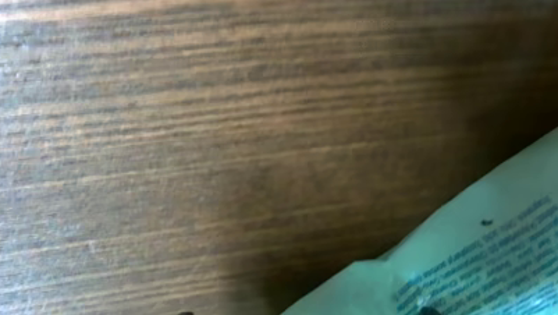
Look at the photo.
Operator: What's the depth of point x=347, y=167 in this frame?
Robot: 105 millimetres, roughly.
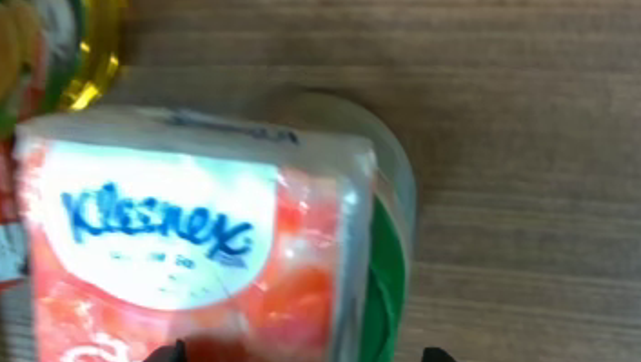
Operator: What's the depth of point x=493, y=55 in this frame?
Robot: 175 millimetres, roughly.
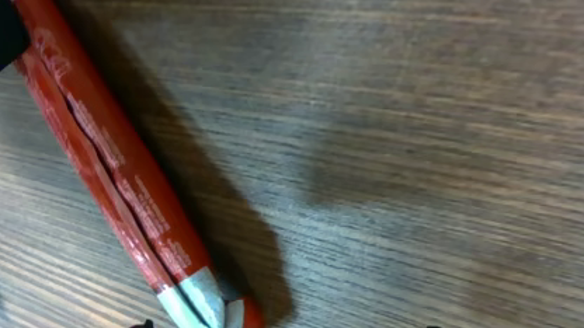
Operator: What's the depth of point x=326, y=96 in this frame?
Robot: 97 millimetres, roughly.
